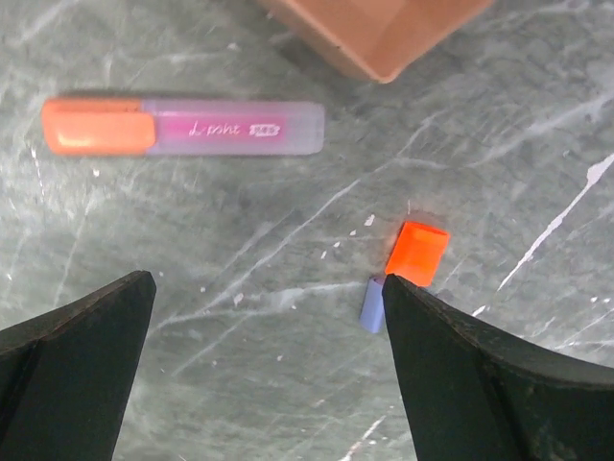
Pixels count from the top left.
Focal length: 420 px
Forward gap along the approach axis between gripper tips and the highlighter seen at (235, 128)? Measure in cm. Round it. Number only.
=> 7
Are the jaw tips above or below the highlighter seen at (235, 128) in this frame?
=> Below.
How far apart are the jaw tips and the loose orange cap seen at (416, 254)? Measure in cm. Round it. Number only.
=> 11
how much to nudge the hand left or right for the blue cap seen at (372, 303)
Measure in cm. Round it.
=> 6 right
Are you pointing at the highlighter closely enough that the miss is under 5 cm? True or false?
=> True.
